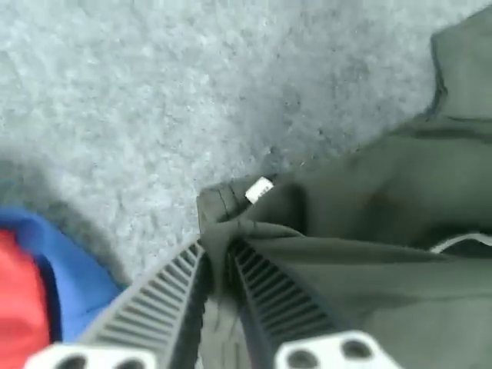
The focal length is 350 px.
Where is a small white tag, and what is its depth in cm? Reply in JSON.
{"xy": [258, 190], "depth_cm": 19.0}
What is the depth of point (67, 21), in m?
0.191
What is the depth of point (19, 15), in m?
0.190
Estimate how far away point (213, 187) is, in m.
0.199
